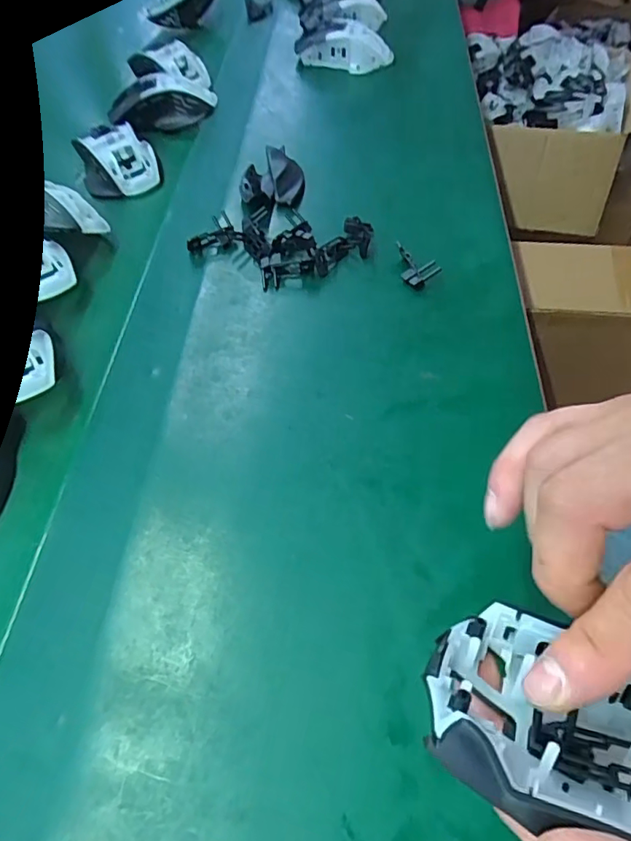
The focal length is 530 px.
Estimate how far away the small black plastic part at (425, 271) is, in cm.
41.5
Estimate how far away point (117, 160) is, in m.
0.485
